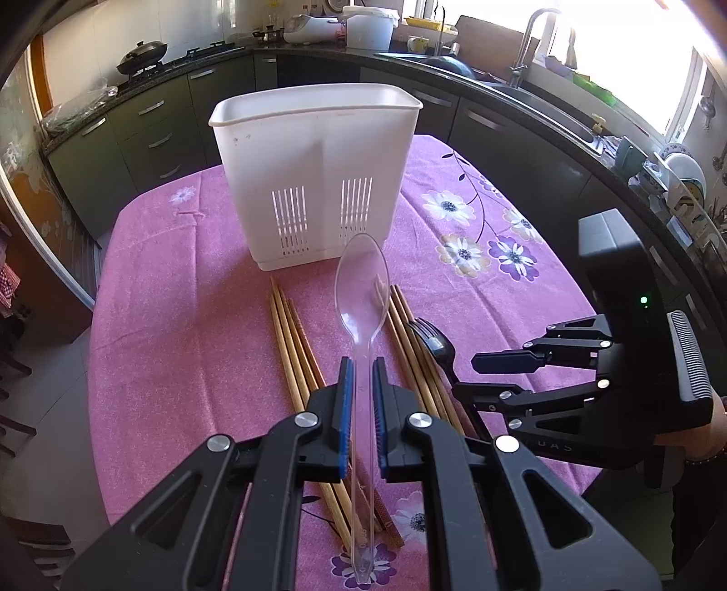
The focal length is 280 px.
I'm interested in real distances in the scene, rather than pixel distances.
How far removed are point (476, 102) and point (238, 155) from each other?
70.3 cm

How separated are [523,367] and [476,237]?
191 millimetres

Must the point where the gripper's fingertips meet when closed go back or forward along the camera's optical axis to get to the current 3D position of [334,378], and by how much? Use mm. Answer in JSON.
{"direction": "forward", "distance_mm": 84}

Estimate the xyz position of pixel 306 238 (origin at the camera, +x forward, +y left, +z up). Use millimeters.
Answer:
(240, 48, 52)

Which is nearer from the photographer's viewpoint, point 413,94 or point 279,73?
point 413,94

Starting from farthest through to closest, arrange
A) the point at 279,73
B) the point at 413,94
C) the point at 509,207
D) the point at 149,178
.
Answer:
the point at 149,178 > the point at 279,73 > the point at 413,94 > the point at 509,207

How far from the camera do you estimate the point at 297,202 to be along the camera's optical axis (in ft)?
0.66

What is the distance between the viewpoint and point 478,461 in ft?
0.21

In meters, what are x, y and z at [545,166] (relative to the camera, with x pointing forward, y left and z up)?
(0.529, -0.460, 0.327)

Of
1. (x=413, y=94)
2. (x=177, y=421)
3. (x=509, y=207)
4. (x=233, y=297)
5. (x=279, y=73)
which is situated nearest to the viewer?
(x=177, y=421)

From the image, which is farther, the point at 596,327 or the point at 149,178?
the point at 149,178

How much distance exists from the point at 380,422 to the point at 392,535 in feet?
0.49

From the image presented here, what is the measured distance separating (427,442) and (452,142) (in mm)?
846

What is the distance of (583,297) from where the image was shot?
0.930 feet

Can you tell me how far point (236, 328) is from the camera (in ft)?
0.75

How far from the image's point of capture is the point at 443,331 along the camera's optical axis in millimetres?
244

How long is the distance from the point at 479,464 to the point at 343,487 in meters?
0.14

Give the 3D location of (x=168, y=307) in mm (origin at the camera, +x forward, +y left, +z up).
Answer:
(233, 193, -10)

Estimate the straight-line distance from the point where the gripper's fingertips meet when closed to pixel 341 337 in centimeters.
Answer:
10.4

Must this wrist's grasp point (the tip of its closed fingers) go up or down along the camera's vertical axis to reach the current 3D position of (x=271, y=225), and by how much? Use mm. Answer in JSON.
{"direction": "up", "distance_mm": 93}

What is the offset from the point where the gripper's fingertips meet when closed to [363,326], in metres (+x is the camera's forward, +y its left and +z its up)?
(0.019, -0.002, 0.019)

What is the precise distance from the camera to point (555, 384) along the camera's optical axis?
0.22 meters

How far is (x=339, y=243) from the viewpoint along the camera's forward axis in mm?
261

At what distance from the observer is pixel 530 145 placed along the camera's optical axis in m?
0.53

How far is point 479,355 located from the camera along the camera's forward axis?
0.20 m

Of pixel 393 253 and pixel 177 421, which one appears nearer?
pixel 177 421

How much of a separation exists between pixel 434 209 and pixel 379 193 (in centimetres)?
14.4
